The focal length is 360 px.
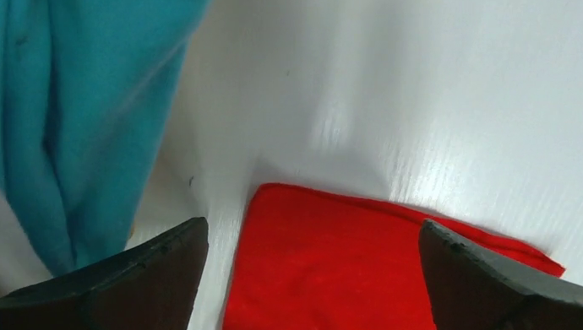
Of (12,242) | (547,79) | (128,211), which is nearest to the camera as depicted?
(12,242)

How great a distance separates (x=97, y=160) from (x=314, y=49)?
8.2cm

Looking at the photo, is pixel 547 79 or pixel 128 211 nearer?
pixel 128 211

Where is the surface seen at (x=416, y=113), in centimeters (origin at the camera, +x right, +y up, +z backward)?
(5.1, 2.1, -14.7)

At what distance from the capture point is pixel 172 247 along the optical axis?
0.117m

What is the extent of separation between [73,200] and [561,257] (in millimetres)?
225

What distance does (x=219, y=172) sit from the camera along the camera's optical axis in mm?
147

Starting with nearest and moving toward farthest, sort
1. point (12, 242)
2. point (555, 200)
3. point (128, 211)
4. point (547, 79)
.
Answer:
point (12, 242) < point (128, 211) < point (547, 79) < point (555, 200)

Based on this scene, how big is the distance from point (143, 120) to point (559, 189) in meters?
0.185

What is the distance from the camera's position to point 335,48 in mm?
136

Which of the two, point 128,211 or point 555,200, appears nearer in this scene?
point 128,211

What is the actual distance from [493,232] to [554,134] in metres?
0.053

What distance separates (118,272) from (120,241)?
0.042m

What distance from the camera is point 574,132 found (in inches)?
6.15

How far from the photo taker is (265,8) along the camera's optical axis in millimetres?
129

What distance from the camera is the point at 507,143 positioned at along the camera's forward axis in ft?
0.509

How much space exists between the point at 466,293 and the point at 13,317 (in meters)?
0.102

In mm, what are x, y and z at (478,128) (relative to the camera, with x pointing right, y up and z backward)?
(81, 16, -151)

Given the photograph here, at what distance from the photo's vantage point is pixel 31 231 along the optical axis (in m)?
0.112

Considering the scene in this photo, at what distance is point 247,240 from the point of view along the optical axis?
0.518ft

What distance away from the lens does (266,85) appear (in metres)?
0.138

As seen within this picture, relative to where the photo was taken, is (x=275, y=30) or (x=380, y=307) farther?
(x=380, y=307)

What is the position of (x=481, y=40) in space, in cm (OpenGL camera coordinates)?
(7.5, 4.9, -13.9)
